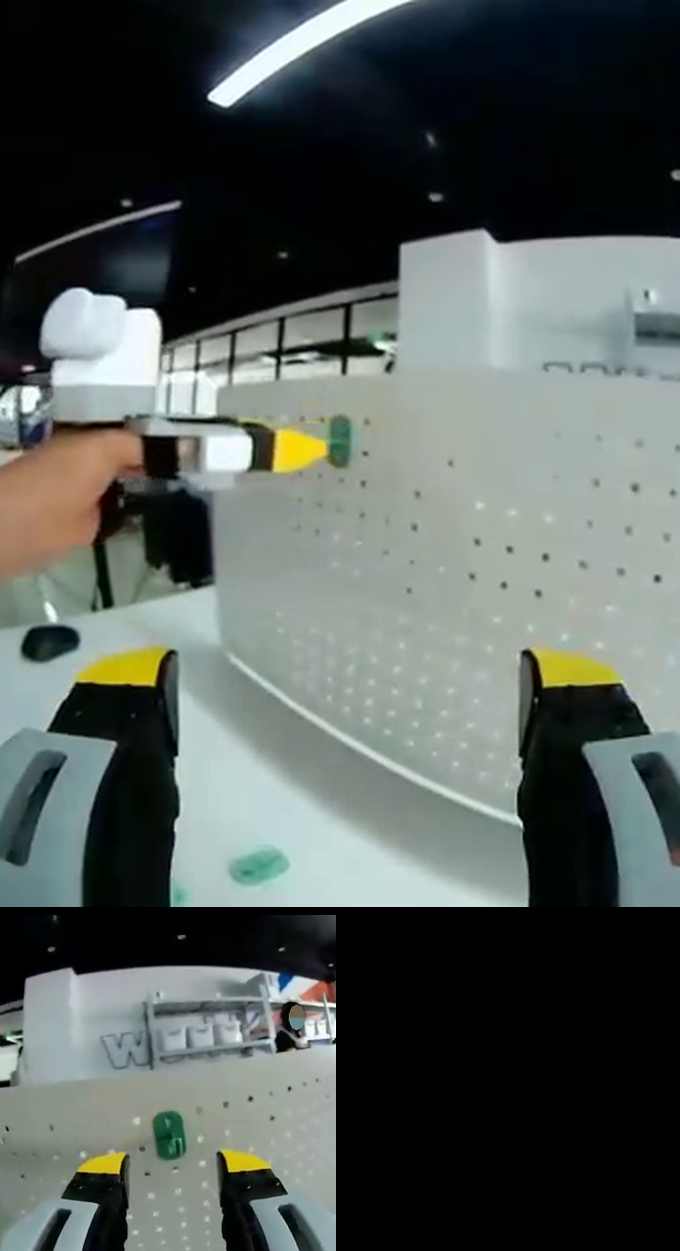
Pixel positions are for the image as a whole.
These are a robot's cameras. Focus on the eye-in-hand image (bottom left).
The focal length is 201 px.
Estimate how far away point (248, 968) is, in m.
2.90
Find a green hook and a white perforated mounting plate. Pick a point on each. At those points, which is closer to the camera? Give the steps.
Green hook: pixel (169, 1135), depth ≈ 15.8 cm
White perforated mounting plate: pixel (280, 1131), depth ≈ 17.9 cm
Depths: 15.8 < 17.9
Closer: green hook
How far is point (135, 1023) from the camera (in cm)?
263.4
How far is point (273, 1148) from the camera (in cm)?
17.7
